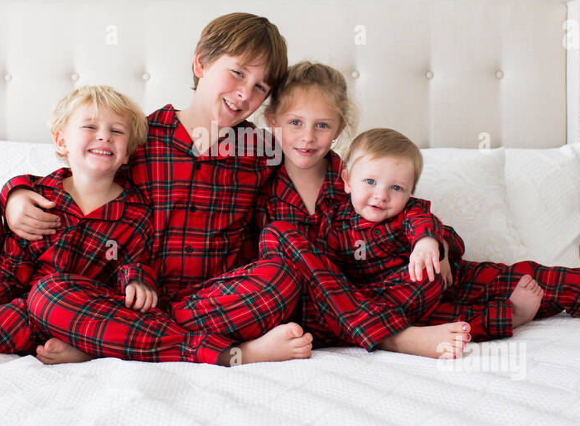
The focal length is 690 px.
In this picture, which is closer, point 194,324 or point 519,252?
point 194,324

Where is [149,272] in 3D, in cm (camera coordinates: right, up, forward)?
(-30, -12, 144)

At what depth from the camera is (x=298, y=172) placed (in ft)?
5.23

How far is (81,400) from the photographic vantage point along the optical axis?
3.31 ft

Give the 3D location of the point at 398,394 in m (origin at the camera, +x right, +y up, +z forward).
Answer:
(0.16, -0.27, 1.07)

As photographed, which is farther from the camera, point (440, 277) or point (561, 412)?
point (440, 277)

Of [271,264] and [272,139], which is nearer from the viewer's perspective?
[271,264]

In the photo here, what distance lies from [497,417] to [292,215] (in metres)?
0.67

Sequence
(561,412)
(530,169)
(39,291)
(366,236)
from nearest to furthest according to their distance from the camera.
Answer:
(561,412) < (39,291) < (366,236) < (530,169)

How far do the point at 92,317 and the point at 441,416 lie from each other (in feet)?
2.03

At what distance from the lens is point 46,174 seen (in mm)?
1718

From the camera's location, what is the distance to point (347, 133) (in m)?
1.80

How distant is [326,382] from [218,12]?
124cm

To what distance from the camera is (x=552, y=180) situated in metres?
1.90

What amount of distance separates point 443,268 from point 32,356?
84cm

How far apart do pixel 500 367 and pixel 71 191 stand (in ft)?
3.00

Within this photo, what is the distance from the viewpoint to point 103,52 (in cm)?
195

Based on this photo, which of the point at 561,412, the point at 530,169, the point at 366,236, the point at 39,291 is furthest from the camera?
the point at 530,169

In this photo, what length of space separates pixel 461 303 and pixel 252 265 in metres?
0.47

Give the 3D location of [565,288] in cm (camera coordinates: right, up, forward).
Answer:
(58, -16, 154)

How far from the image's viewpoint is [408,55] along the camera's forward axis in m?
2.00

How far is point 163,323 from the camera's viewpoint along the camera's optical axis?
1.26 m

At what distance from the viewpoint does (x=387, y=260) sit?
1533 mm
